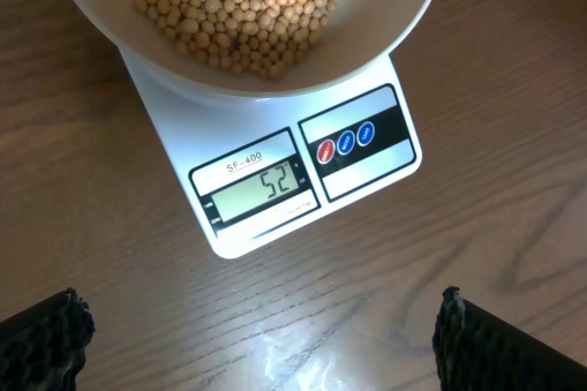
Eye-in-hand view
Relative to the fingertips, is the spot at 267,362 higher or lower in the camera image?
lower

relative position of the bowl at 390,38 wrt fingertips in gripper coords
5.3 centimeters right / 5.9 centimeters up / 9.8 centimeters forward

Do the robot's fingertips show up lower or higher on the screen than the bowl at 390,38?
lower

